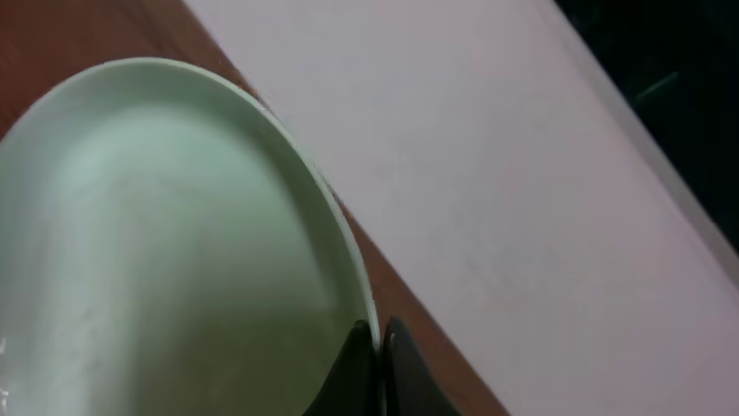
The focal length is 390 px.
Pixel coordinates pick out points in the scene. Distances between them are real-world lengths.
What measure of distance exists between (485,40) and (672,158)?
0.270 meters

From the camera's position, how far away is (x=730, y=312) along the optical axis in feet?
1.476

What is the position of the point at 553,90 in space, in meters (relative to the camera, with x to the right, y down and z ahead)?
(0.210, -0.134, 0.441)

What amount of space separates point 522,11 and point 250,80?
1.253ft

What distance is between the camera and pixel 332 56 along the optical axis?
520 mm

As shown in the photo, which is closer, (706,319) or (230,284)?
(230,284)

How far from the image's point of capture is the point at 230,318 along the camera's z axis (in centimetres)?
11.5

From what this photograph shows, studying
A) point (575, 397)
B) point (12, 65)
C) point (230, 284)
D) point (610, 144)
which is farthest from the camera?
point (575, 397)

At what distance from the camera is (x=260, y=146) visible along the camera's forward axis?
0.120m

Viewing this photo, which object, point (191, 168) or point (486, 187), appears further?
point (486, 187)

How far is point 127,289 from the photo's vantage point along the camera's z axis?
12.7 cm

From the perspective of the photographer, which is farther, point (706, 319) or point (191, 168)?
point (706, 319)

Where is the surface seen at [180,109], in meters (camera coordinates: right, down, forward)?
(-0.061, -0.032, 0.125)

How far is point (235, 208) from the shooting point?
11.8 centimetres

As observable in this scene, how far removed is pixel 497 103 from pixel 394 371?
0.451 meters

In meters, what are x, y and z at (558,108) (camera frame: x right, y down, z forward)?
(0.217, -0.114, 0.444)

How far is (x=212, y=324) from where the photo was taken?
0.382 feet

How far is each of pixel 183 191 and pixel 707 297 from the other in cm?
57.3

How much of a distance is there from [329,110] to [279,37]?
0.400 feet

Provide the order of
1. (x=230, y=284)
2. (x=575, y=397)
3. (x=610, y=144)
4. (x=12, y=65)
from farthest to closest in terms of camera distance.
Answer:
(x=575, y=397), (x=610, y=144), (x=12, y=65), (x=230, y=284)

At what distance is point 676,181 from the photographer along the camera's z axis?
0.430m

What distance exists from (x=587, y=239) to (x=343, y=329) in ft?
1.524

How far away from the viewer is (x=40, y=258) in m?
0.133
